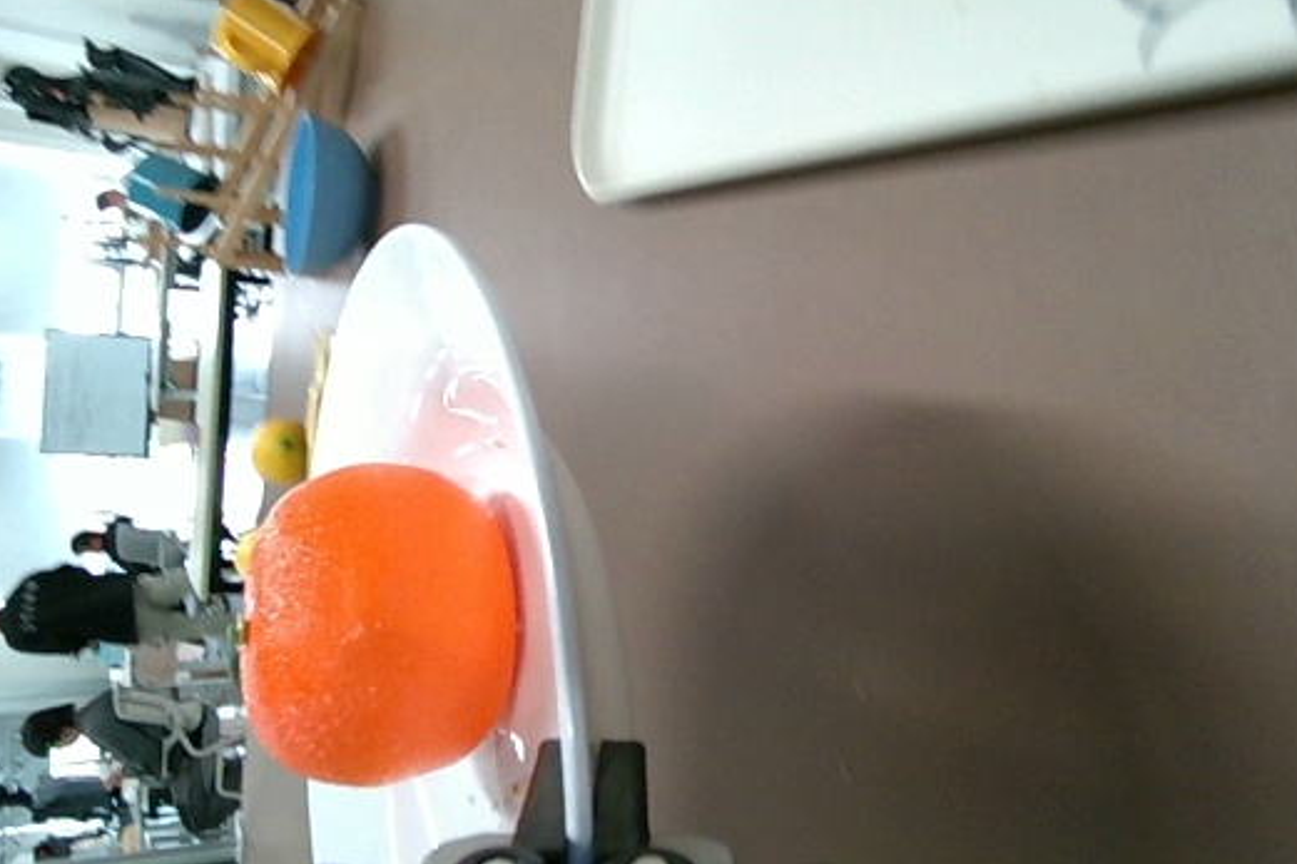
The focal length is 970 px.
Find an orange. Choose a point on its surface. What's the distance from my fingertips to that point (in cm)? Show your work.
Where the fingertips would meet: pixel (600, 803), depth: about 16.4 cm
Orange: pixel (377, 596), depth: about 19.9 cm
Ahead = object depth - fingertip depth = 19.9 - 16.4 = 3.5 cm
Right of the fingertips: about -4.8 cm
Down from the fingertips: about -3.0 cm
Distance = sqrt(ahead^2 + right^2 + down^2) = sqrt(3.5^2 + (-4.8)^2 + (-3.0)^2) = 6.7 cm
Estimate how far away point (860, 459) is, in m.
0.272
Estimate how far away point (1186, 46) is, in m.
0.188
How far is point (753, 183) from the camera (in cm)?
32.4
